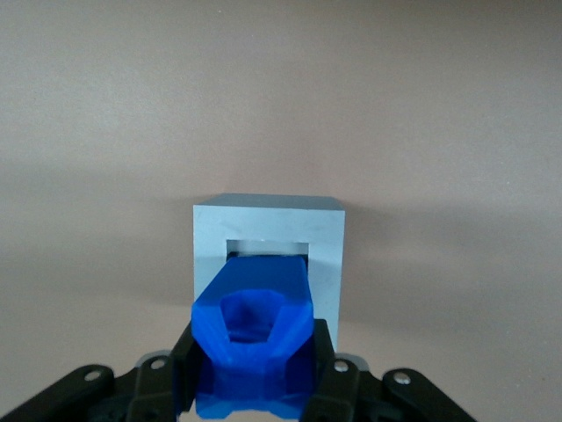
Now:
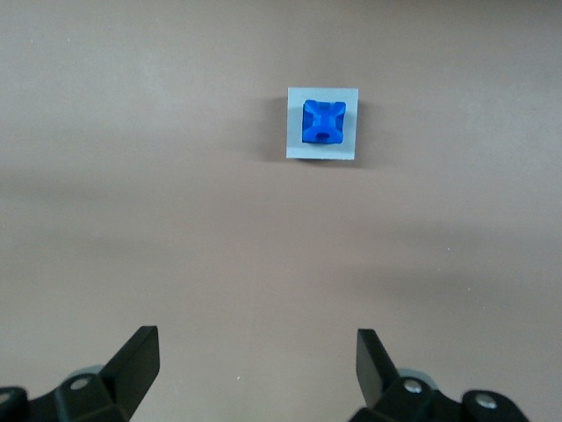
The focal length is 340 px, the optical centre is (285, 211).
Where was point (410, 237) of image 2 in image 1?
out of view
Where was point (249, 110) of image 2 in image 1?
[147, 217]
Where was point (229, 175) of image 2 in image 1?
[115, 328]
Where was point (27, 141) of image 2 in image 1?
out of view
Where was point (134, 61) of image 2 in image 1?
out of view
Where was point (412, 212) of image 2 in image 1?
hidden
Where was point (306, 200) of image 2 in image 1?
hidden
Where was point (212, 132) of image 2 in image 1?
[82, 254]
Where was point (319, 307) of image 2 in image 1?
out of view
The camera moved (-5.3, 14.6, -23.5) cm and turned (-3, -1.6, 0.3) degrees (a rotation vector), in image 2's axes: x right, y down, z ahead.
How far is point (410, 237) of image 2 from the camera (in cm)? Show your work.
Same point in image 1: out of view, so can't triangulate
Depth ≈ 54.3 cm
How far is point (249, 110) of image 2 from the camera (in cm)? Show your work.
Same point in image 1: (147, 217)
Lens distortion: small
Without the rotation = (147, 217) rotated by (3, 1.6, -0.3) degrees = (158, 200)
Parallax in x = 158 − 249 = -91 px
Pixels from centre = 158 − 285 = -127 px
Depth = (focal length × move right − pixels from centre × move ahead) / parallax = (340 × (-5.3) − (-127) × (-23.5)) / (-91) = (-1802 − 2984.5) / (-91) = -4786.5 / (-91) = 52.6 cm
